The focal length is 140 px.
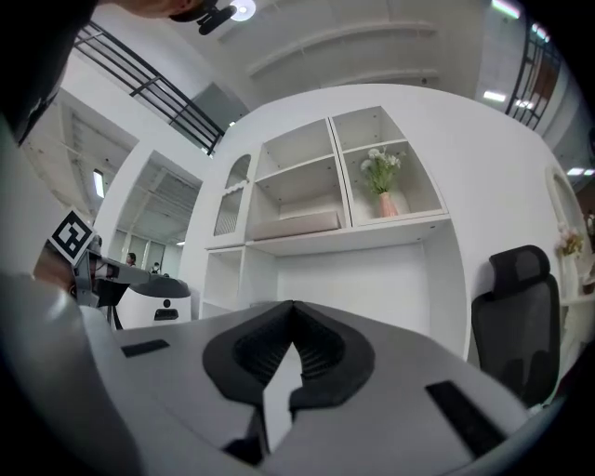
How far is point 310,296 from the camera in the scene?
625 mm

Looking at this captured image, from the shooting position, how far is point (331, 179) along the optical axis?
2.072 feet

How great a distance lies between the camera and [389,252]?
0.534 m

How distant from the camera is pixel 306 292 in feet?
2.102

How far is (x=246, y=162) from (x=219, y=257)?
0.570 meters

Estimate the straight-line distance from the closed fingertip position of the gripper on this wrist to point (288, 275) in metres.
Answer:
0.620

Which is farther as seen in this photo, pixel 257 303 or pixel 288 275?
pixel 288 275

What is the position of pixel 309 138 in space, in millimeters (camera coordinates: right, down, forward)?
(72, -575, 726)

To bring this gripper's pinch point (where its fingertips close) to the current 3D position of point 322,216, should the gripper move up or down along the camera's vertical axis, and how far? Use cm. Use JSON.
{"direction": "up", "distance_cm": 11.4}

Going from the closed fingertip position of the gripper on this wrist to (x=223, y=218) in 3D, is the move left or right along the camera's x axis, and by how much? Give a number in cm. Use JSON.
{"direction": "left", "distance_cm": 37.1}

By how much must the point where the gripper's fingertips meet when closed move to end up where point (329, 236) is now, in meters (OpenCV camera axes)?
(0.109, -0.051, 0.323)

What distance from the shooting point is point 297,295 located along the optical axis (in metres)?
0.652

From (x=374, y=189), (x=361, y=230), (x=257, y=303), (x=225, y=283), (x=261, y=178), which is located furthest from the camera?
(x=225, y=283)

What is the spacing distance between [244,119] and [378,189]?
8.577 feet

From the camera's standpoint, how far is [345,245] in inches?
21.01

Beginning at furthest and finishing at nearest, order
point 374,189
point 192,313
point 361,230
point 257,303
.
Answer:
point 192,313 > point 257,303 > point 374,189 > point 361,230

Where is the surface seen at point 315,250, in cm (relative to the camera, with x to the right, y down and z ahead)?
(8.2, 6.4, 60.6)

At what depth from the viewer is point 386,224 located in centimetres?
35.1

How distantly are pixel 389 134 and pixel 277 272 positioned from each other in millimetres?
919

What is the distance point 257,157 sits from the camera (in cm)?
70.8

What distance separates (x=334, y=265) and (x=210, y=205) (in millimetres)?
1366

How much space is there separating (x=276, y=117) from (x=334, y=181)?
55.45 inches

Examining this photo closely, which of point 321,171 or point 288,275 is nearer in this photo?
point 321,171

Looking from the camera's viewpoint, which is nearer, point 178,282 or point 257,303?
point 257,303

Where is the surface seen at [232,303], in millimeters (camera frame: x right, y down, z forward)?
(-286, 304, 562)

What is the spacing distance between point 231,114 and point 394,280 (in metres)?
6.283

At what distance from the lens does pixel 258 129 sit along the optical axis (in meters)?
1.437
